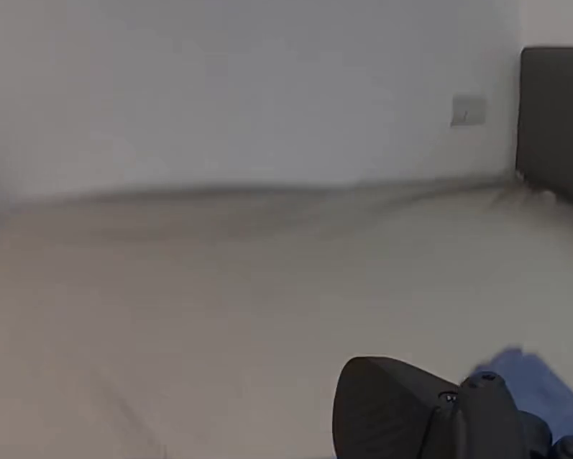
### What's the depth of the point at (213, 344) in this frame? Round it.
0.69 m

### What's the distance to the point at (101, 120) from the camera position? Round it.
1.23 m

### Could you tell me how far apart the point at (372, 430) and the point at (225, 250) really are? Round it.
0.96 m

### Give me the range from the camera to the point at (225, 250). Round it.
1.04 m

